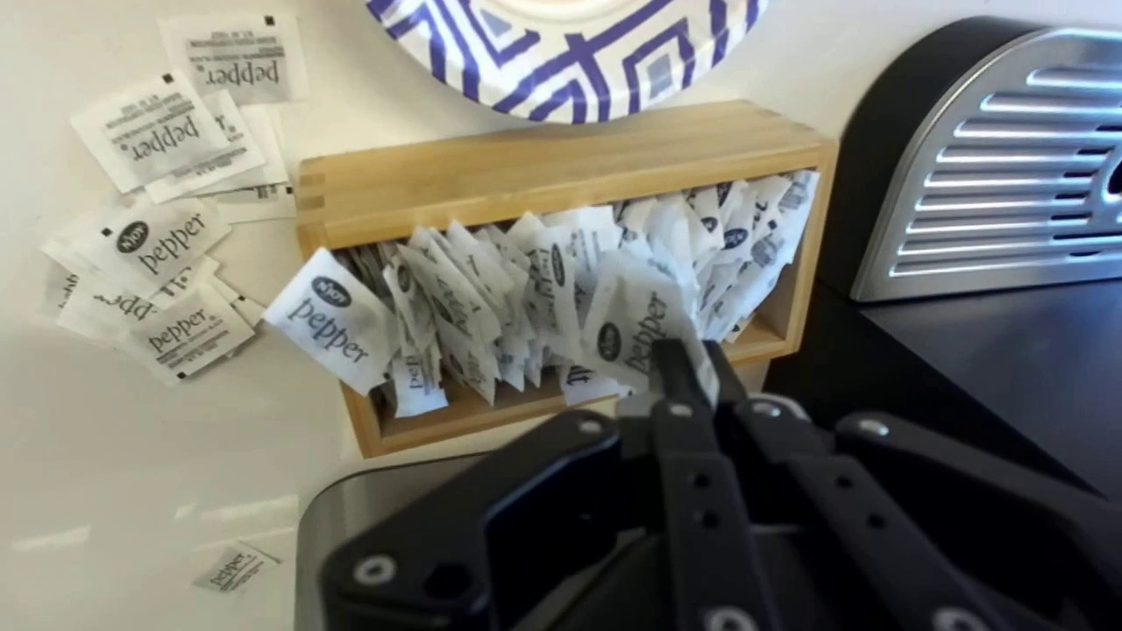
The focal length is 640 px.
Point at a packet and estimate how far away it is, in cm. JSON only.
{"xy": [150, 132], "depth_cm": 20.4}
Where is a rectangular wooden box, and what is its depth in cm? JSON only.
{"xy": [543, 169], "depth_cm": 20.5}
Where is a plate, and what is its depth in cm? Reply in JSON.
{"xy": [555, 60], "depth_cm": 21.3}
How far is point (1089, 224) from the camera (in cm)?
31.4
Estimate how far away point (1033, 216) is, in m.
0.298
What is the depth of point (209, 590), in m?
0.314
